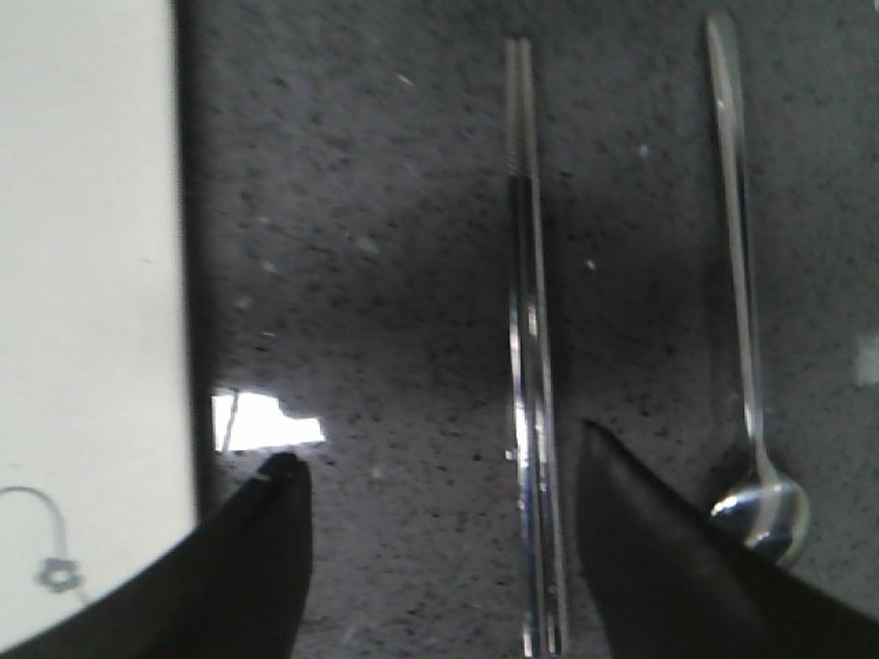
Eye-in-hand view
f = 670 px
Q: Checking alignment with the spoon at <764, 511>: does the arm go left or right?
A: Right
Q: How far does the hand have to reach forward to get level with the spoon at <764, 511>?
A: About 8.4 centimeters
